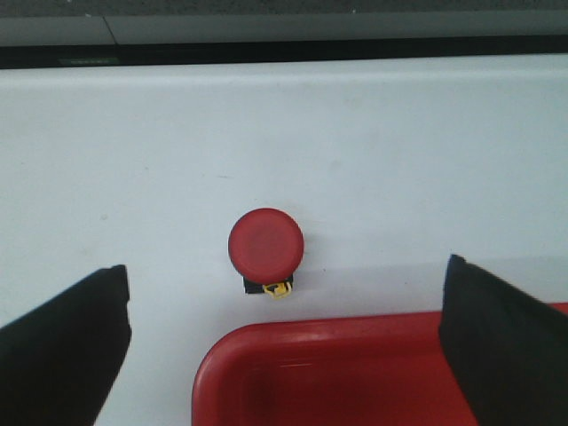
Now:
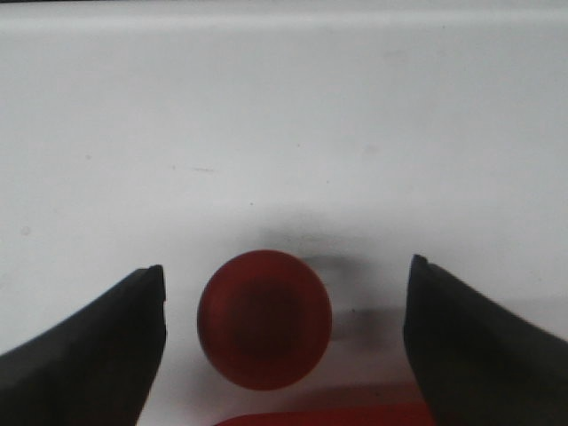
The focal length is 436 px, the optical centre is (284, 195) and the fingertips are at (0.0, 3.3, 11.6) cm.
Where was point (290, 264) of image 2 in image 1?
[280, 214]
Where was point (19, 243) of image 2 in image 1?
[99, 225]
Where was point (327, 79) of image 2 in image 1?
[306, 118]
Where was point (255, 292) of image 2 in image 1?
[260, 227]
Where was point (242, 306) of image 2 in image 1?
[254, 233]
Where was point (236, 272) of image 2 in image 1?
[249, 218]
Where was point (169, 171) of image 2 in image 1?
[200, 178]
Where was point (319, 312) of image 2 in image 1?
[296, 239]
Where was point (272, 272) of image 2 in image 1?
[270, 217]
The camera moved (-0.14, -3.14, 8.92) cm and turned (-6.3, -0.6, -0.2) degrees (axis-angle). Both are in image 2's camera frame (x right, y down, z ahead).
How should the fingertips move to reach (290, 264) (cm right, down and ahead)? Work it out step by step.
Same point in image 1: (280, 214)
Lens distortion: small
With the camera's turn undone = (280, 214) rotated by (6.3, 0.6, 0.2) degrees = (285, 166)
Shift in y = 166 - 264 = -98 px
Pixels from centre = 166 - 195 = -29 px
Depth = (focal length * move down - pixels from centre * move ahead) / shift = (436 * (-3.14) - (-29) * 8.92) / (-98) = (-1369.04 - (-258.68)) / (-98) = -1110.36 / (-98) = 11.3 cm
Right of the camera = (x - centre x) * depth / focal length = (290 - 284) * 11.3 / 436 = 0.2 cm
Down from the camera = (y - centre y) * depth / focal length = (264 - 195) * 11.3 / 436 = 1.8 cm
Offset = (right, down, depth) - fingertips = (0.2, 1.8, 11.3) - (0.0, 3.3, 11.6) = (0.2, -1.5, -0.3) cm
Between the fingers? maybe
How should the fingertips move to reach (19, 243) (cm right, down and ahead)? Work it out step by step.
Same point in image 1: (99, 225)
Lens distortion: small
With the camera's turn undone = (99, 225) rotated by (6.3, 0.6, 0.2) degrees = (105, 176)
Shift in x = 105 - 19 = 86 px
Pixels from centre = 105 - 284 = -179 px
Depth = (focal length * move right - pixels from centre * move ahead) / shift = (436 * (-0.14) - (-179) * 8.92) / 86 = (-61.04 - (-1596.68)) / 86 = 1535.64 / 86 = 17.9 cm
Right of the camera: about -10.7 cm
Down from the camera: about 2.0 cm
Offset = (right, down, depth) - fingertips = (-10.7, 2.0, 17.9) - (0.0, 3.3, 11.6) = (-10.7, -1.3, 6.3) cm
Between the fingers? no
